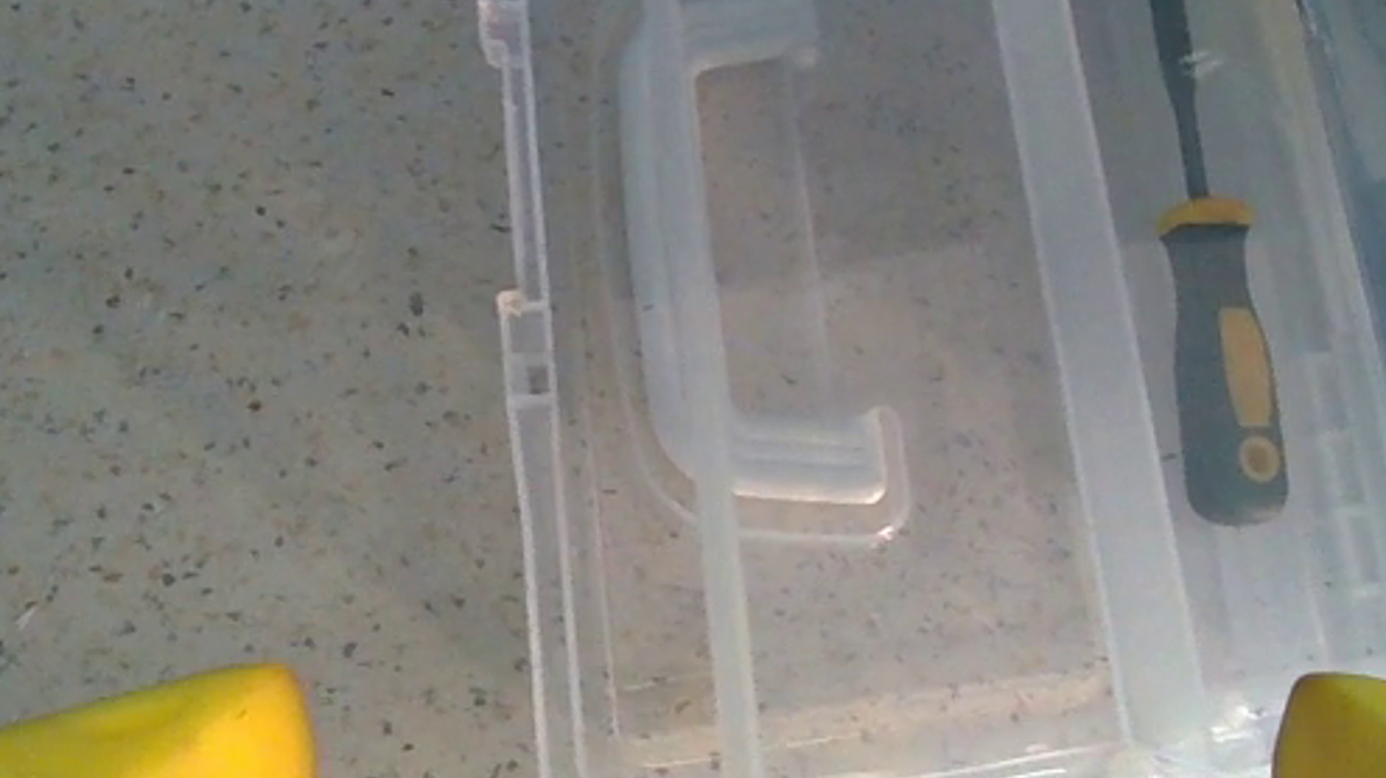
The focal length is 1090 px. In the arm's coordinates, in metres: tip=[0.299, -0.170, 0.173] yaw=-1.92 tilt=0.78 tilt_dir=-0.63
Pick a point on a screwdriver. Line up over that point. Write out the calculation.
Screwdriver: pixel (1233, 446)
Spot straight below the gripper: (605, 669)
Gap right in the image ≈ 0.101 m
Gap up in the image ≈ 0.040 m
Image right, in the arm's axes = (cos(yaw), sin(yaw)) = (cos(-1.92), sin(-1.92)) = (-0.342, -0.940)
Image up, in the arm's axes = (-sin(yaw), cos(yaw)) = (0.940, -0.342)
Move = gap right · image right + gap up · image up = 0.101 · (-0.342, -0.940) + 0.040 · (0.940, -0.342) = (0.003, -0.109) m
Goal = tip + move = (0.299, -0.170) + (0.003, -0.109) = (0.302, -0.279) m
Length of the move = √(0.003² + (-0.109)²) = 0.109 m
Lined up before moving (within 0.02 m)? 0.109 ≥ 0.02, so no
